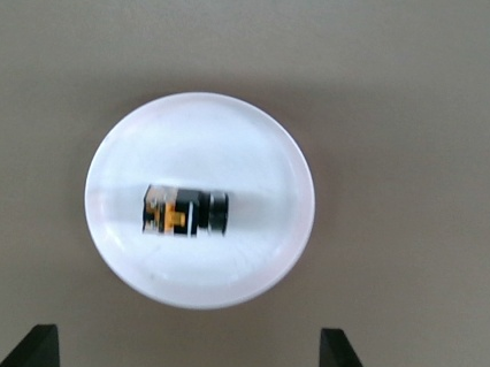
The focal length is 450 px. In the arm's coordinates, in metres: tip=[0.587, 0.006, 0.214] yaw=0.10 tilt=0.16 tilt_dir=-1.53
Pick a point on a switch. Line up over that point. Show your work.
Switch: pixel (183, 213)
Going straight down, the gripper lands at: (209, 178)
Gap right in the picture ≈ -0.019 m
Gap up in the picture ≈ -0.017 m
Picture right, in the arm's axes = (cos(yaw), sin(yaw)) = (cos(0.10), sin(0.10)) = (0.995, 0.100)
Picture up, in the arm's axes = (-sin(yaw), cos(yaw)) = (-0.100, 0.995)
Move = gap right · picture right + gap up · picture up = -0.019 · (0.995, 0.100) + (-0.017) · (-0.100, 0.995) = (-0.017, -0.019) m
Goal = tip + move = (0.587, 0.006) + (-0.017, -0.019) = (0.570, -0.013) m
Length of the move = √((-0.017)² + (-0.019)²) = 0.025 m
Already lined up (within 0.02 m)? 0.025 ≥ 0.02, so no
